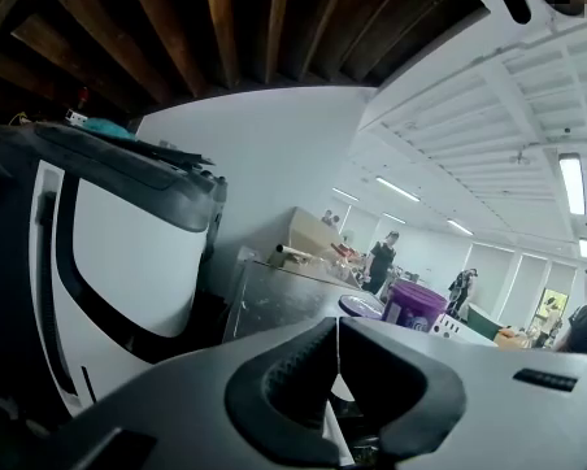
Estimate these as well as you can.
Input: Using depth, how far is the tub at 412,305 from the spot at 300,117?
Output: 1.62 meters
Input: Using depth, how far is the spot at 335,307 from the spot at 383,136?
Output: 2.49 meters
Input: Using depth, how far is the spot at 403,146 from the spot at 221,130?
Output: 2.33 meters
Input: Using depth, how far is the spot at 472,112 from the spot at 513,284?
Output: 4.72 meters
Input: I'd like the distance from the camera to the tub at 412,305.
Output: 0.42 meters
